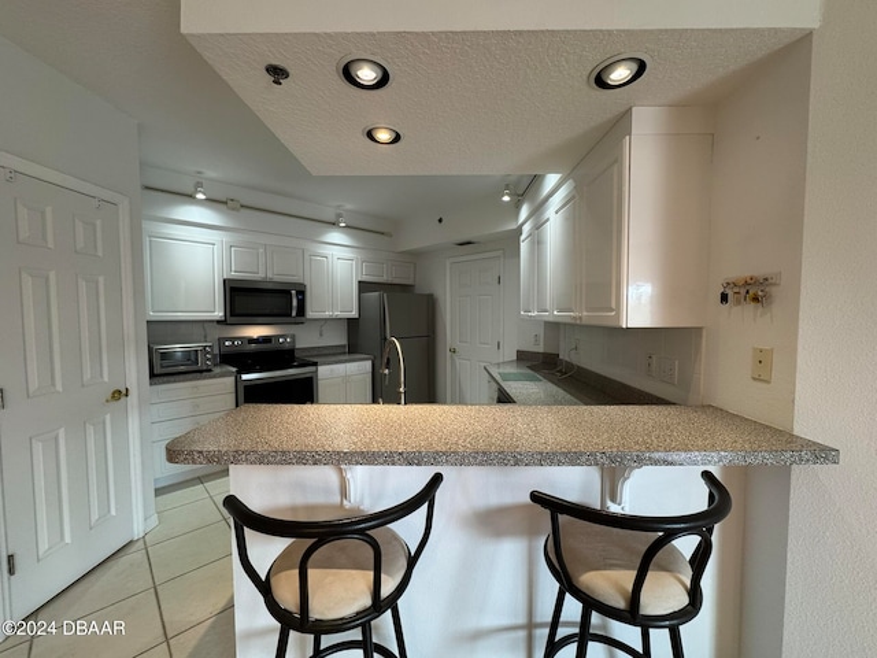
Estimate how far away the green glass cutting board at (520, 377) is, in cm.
259.1
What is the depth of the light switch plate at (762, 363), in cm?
105.1
